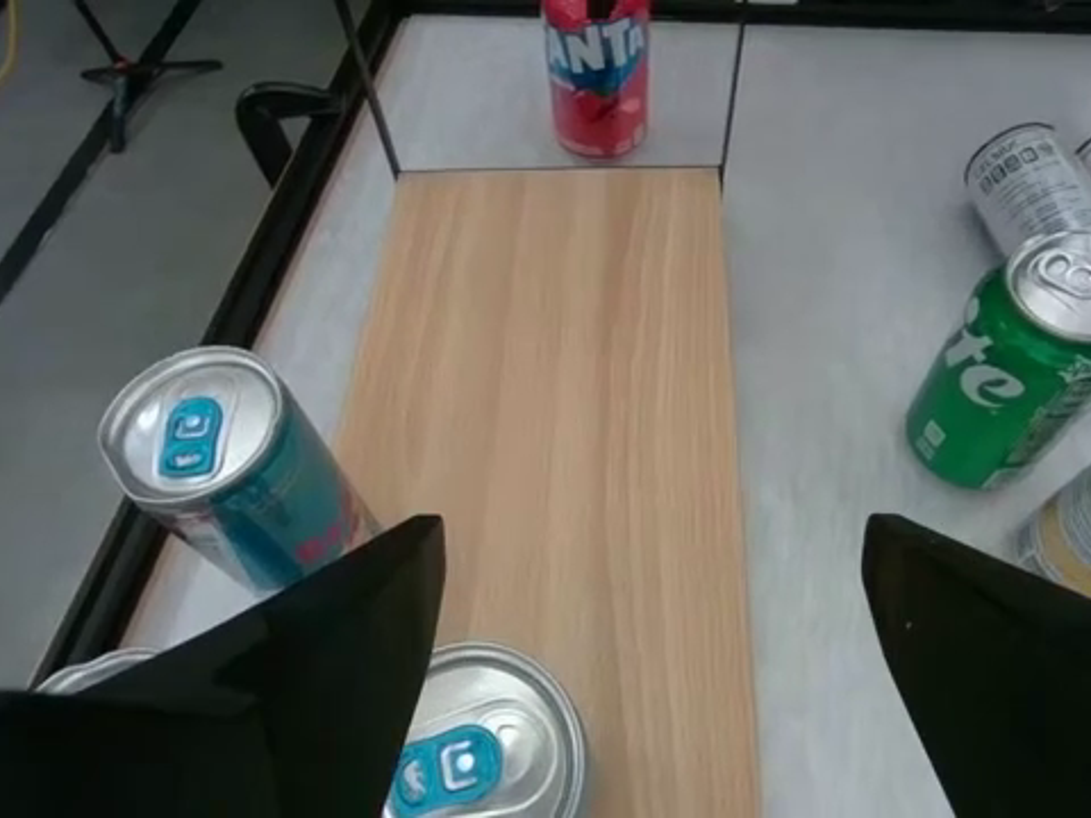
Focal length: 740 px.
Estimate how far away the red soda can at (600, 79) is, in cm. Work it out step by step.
Real size ≈ 6.0 cm
Opposite edges: (551, 79), (646, 79)
Size in pixels = 646 − 551 = 95 px
Distance = focal length × real size ÷ size in pixels = 740 × 6.0 ÷ 95 = 46.7 cm
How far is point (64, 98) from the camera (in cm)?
187.9
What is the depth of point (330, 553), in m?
0.252
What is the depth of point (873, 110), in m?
0.525
